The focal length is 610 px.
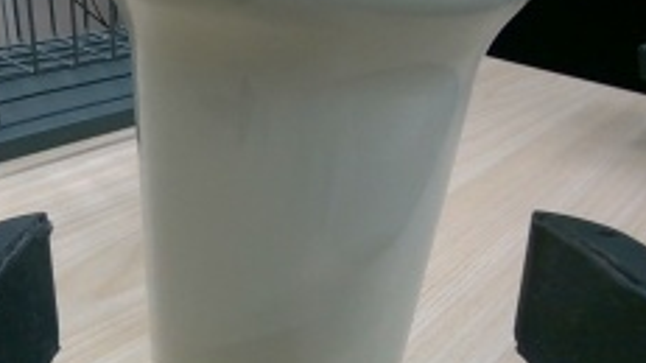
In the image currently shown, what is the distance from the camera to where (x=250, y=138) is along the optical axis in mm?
117

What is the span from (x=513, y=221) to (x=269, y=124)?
10.61 inches

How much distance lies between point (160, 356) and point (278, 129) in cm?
8.2

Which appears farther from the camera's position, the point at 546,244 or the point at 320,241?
the point at 320,241

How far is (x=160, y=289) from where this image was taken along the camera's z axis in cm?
14.8

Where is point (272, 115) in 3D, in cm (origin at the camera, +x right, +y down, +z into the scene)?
(-1.0, -1.2, 11.5)

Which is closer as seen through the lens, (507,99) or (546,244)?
(546,244)

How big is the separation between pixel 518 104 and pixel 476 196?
0.726 feet

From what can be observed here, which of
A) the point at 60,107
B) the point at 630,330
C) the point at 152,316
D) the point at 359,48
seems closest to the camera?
the point at 630,330

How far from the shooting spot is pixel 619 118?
22.36 inches

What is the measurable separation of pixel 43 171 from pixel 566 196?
32.0 centimetres

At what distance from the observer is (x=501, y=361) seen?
0.803 feet

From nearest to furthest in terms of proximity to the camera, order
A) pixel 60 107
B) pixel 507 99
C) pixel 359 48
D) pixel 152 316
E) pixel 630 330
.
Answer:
1. pixel 630 330
2. pixel 359 48
3. pixel 152 316
4. pixel 60 107
5. pixel 507 99

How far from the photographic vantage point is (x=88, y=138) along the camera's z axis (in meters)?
0.394

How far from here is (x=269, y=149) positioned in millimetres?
118

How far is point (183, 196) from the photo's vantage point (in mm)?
129

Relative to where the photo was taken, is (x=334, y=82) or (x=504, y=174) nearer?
(x=334, y=82)

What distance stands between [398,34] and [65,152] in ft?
1.039

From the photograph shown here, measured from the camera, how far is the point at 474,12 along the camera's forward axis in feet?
0.366

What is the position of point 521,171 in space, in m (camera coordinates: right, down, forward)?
(0.131, -0.006, 0.428)

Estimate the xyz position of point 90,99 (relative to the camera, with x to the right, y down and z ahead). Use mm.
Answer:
(-165, -59, 413)

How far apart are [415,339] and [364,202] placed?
138 millimetres

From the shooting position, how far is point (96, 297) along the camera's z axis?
0.800 feet
